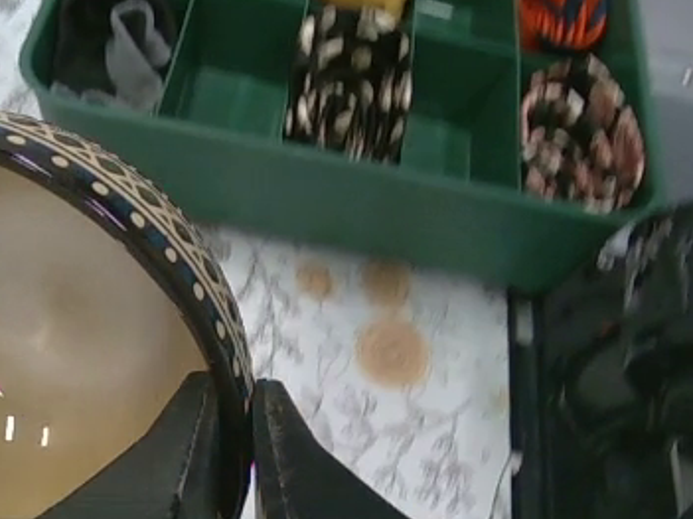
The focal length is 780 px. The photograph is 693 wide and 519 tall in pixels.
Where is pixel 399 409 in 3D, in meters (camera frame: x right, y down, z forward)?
(0.026, 0.076, 0.393)

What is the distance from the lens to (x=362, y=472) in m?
0.37

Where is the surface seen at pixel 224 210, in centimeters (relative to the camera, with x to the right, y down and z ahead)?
(-6.4, -2.5, 39.9)

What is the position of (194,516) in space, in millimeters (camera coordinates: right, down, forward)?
(-19, 32, 94)

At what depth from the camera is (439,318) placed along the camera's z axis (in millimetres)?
427

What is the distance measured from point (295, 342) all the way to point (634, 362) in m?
0.16

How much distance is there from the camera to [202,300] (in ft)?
0.40

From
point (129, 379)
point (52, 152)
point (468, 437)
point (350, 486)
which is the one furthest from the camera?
point (468, 437)

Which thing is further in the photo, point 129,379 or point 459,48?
point 459,48

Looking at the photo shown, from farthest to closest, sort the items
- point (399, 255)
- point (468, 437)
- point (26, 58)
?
point (399, 255), point (468, 437), point (26, 58)

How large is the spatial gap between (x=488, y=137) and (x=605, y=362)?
0.15 meters

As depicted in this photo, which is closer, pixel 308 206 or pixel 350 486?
pixel 350 486

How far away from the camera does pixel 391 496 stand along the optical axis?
36.9 cm

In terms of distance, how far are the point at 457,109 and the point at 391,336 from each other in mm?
151

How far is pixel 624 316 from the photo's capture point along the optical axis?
0.34 meters

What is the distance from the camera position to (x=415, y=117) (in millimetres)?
487

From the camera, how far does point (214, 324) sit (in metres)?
0.12

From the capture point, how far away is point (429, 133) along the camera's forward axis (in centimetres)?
48.6

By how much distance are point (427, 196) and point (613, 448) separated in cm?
14.9

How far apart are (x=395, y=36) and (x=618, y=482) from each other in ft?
0.82

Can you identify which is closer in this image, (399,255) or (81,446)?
(81,446)

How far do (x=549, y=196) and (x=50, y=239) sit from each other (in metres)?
0.33

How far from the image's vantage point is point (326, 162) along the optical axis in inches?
13.73
